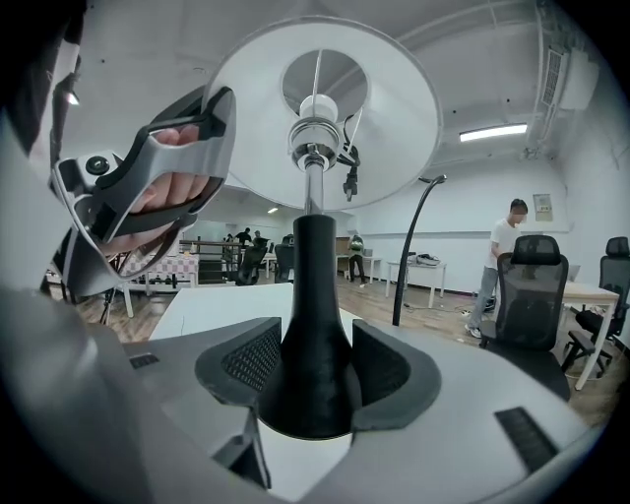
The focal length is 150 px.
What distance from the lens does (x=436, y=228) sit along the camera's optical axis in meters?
2.965

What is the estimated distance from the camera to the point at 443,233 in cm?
285.2

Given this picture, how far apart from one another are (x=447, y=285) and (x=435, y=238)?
113.7 cm

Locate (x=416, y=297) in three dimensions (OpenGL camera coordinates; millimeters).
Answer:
(2046, -1049, -2658)

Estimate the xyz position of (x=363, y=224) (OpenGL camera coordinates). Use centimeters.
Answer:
(150.9, 72.4, -473.0)

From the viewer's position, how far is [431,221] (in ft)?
10.043

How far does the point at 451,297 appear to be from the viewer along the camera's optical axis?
2.397m

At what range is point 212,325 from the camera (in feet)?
1.119

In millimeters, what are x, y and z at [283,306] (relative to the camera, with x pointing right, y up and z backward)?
(-129, -229, -542)

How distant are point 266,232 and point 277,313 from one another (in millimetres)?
4869

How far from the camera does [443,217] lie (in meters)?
2.831

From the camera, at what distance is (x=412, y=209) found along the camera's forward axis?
3.433 m

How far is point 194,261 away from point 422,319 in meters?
3.135

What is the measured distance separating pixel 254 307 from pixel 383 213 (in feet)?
14.467

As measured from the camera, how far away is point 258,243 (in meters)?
2.385

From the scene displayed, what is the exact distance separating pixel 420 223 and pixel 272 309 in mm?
3987

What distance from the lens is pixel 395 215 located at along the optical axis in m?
3.840
